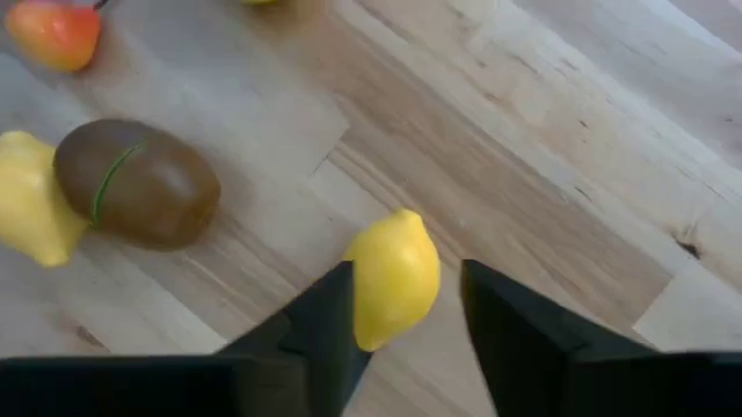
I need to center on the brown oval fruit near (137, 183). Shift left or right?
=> left
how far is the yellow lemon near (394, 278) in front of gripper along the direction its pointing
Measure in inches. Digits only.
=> 1.4
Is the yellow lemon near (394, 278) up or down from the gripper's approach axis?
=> down
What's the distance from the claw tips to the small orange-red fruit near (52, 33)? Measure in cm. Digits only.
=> 19.9
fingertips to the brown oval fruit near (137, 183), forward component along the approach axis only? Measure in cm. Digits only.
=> 4.7
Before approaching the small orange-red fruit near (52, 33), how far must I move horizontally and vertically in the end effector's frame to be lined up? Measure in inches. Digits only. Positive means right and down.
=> [-6.3, -2.8]
